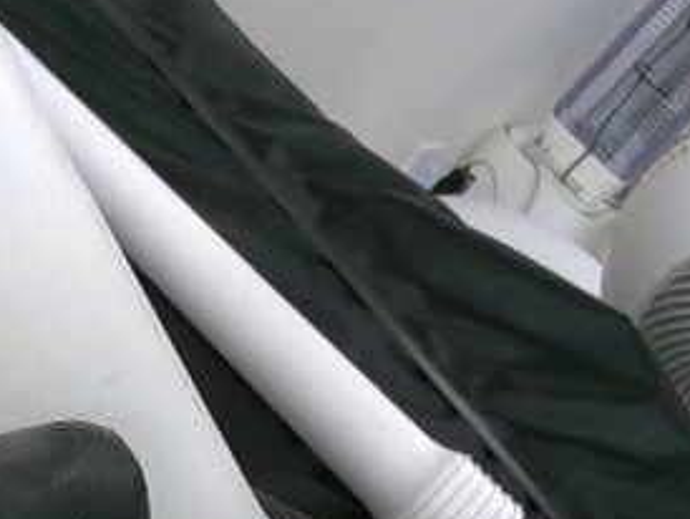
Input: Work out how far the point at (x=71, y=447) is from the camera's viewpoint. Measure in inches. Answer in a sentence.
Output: The point at (x=71, y=447) appears at a camera distance of 3.5 inches.
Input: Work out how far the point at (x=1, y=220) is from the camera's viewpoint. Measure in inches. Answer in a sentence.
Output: The point at (x=1, y=220) appears at a camera distance of 3.9 inches.
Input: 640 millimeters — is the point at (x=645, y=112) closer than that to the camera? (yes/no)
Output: no
